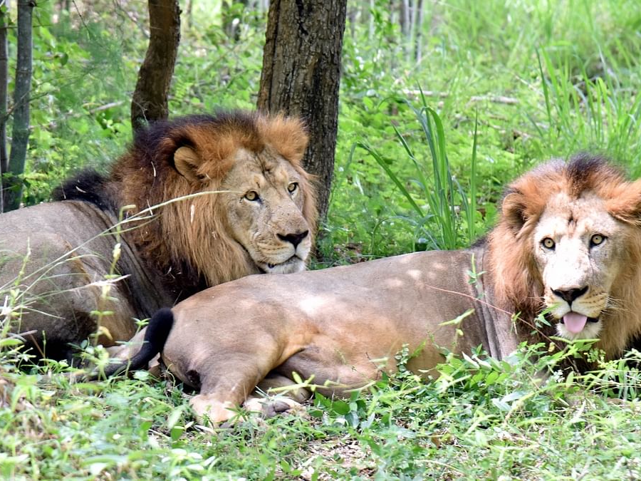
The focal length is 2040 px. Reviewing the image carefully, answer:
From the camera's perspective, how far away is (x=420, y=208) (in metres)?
13.6

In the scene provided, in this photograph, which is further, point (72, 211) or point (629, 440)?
point (72, 211)

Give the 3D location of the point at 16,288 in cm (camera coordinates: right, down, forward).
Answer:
(-111, 18, 741)

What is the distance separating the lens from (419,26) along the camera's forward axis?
823 inches

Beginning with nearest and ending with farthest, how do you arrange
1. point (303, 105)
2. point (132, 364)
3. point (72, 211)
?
point (132, 364) < point (72, 211) < point (303, 105)

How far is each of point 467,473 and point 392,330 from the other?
255 cm

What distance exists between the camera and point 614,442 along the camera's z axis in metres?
6.71

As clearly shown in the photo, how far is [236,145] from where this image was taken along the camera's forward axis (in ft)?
32.1

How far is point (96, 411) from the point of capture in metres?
5.98

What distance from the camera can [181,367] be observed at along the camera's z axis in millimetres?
8306

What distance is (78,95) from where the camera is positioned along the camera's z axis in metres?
12.7

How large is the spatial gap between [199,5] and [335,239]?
37.7 feet

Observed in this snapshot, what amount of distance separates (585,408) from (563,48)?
11745 mm

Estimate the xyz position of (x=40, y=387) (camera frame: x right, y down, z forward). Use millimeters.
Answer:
(-943, 494, 6856)

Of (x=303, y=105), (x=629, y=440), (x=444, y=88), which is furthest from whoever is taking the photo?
(x=444, y=88)

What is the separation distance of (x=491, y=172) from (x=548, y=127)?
1.90 metres

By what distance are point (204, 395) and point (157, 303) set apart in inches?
75.7

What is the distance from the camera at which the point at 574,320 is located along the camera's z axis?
27.0 ft

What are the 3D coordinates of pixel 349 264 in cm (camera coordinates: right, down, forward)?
(17, 14, 1180)

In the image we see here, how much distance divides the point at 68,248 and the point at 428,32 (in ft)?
41.2

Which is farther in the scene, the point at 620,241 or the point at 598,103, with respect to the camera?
the point at 598,103

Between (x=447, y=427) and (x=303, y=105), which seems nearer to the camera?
(x=447, y=427)

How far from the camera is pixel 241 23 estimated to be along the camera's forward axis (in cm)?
1901
